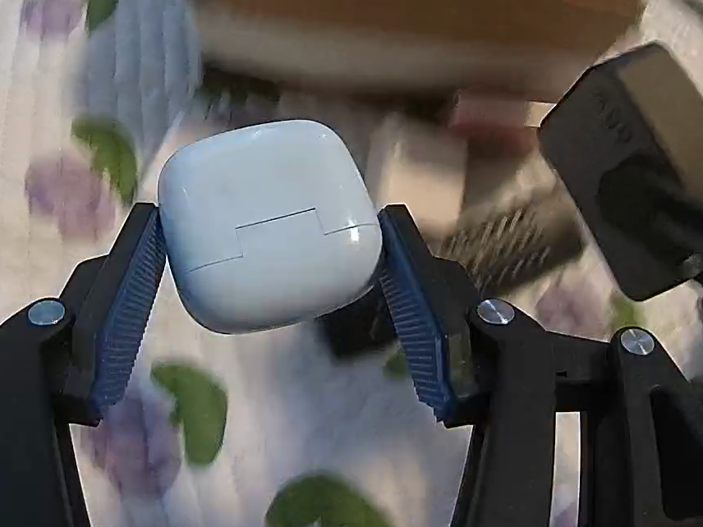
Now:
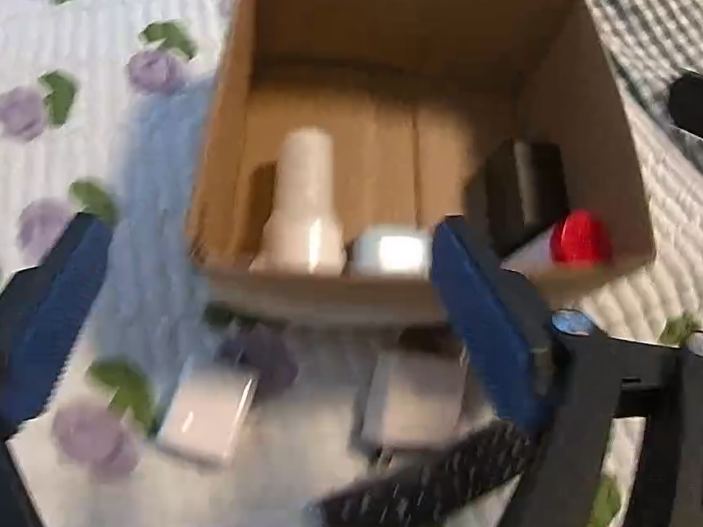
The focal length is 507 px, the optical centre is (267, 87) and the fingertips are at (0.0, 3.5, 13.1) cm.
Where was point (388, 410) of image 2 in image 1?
[386, 172]
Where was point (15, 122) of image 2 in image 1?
out of view
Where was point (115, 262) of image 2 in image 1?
[115, 31]
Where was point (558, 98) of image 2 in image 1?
out of view
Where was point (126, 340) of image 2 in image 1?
[116, 104]
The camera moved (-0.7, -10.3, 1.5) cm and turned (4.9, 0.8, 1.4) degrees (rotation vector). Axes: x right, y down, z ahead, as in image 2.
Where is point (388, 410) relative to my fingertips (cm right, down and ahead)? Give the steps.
Match in image 1: (386, 172)
Lens distortion: too large to triangulate
Estimated depth ~ 21.2 cm
Right of the camera ~ 6.1 cm
Down from the camera ~ 16.2 cm
Offset = (right, down, depth) - fingertips = (6.1, 16.2, 21.2) - (0.0, 3.5, 13.1) = (6.1, 12.7, 8.1) cm
Between the fingers? no
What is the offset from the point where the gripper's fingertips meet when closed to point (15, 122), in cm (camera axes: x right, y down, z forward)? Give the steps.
Match in image 1: out of view, so can't triangulate
Estimated depth ~ 31.0 cm
Right of the camera ~ -16.9 cm
Down from the camera ~ 2.3 cm
Offset = (right, down, depth) - fingertips = (-16.9, 2.3, 31.0) - (0.0, 3.5, 13.1) = (-16.9, -1.2, 17.9) cm
Between the fingers? no
